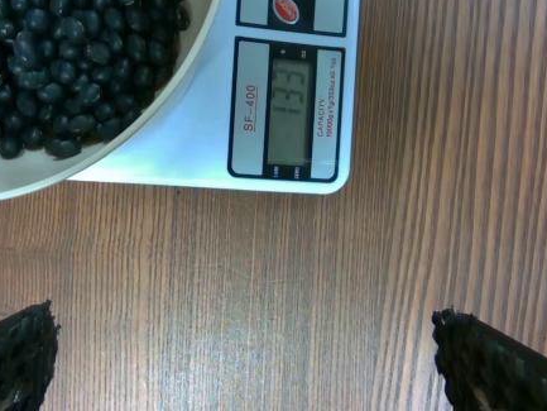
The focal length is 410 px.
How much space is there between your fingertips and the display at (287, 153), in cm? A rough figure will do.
My estimate: 12 centimeters.
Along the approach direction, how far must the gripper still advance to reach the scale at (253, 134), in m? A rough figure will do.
Estimated 0.12 meters.
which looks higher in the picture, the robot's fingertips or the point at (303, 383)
The robot's fingertips are higher in the picture.
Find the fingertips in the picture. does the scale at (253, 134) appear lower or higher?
In the picture, the scale at (253, 134) appears higher than the fingertips.
